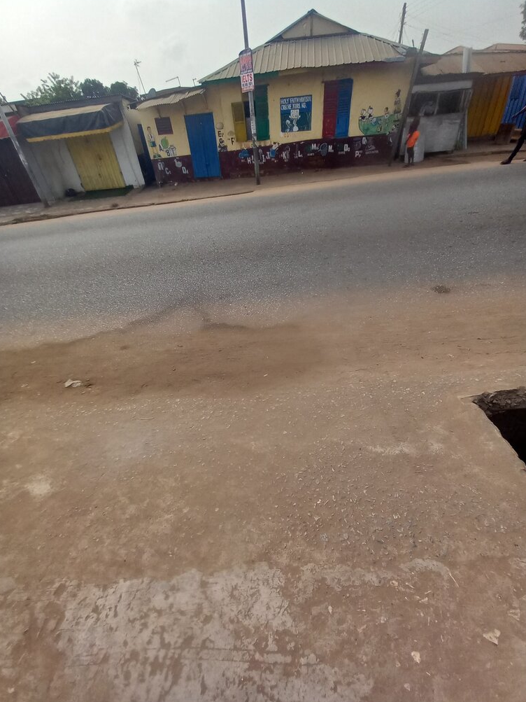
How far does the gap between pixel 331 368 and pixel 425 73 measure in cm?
1372

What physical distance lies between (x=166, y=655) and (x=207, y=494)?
79cm

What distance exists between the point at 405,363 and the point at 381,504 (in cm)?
151

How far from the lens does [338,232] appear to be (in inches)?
239

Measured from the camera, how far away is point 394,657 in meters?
1.46

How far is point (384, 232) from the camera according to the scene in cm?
582

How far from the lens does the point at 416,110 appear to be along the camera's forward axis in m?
12.6

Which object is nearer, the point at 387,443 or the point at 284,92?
the point at 387,443

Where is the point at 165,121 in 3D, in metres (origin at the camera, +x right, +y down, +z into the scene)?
(-3.60, -8.47, 13.34)

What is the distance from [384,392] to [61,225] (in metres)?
11.0

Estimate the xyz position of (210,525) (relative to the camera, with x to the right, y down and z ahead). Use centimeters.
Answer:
(-29, 98, 202)

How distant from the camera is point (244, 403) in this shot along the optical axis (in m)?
2.95

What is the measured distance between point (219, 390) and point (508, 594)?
2.28 meters

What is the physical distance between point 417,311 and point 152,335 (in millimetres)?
2985

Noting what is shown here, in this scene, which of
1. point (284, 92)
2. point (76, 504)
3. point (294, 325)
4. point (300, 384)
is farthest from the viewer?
point (284, 92)

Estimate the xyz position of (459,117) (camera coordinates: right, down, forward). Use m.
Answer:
(6.81, -8.04, 12.47)

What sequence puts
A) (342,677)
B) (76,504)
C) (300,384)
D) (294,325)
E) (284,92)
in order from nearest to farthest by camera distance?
(342,677) → (76,504) → (300,384) → (294,325) → (284,92)

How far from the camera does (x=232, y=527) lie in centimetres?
200

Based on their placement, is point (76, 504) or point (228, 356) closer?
point (76, 504)

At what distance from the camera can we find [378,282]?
4.55 metres

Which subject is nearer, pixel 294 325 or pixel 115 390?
pixel 115 390

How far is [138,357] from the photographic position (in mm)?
3803

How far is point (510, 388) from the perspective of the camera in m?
2.73
